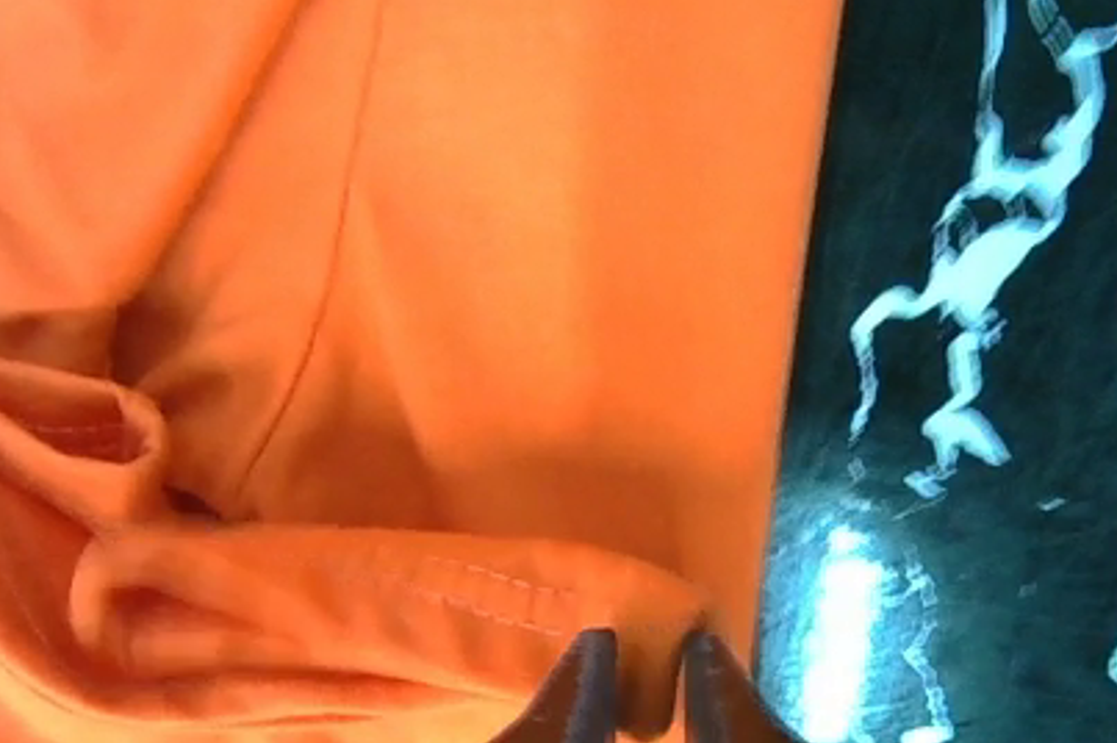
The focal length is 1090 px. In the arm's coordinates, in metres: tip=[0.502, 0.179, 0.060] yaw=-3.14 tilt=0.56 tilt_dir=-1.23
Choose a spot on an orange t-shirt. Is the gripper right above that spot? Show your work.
Orange t-shirt: at (331, 192)
Where the gripper would land: (659, 625)
Error right in the picture ~ -0.058 m
Error up in the picture ~ 0.058 m
Picture right, in the arm's axes = (cos(yaw), sin(yaw)) = (cos(-3.14), sin(-3.14)) = (-1.000, -0.002)
Picture up, in the arm's axes = (-sin(yaw), cos(yaw)) = (0.002, -1.000)
Move = error right * picture right + error up * picture up = -0.058 * (-1.000, -0.002) + 0.058 * (0.002, -1.000) = (0.058, -0.058) m
New position = tip + move = (0.502, 0.179) + (0.058, -0.058) = (0.560, 0.121) m
Distance to move = sqrt(0.058**2 + (-0.058)**2) = 0.082 m
Lined up (within 0.02 m)? 0.082 >= 0.02, so no
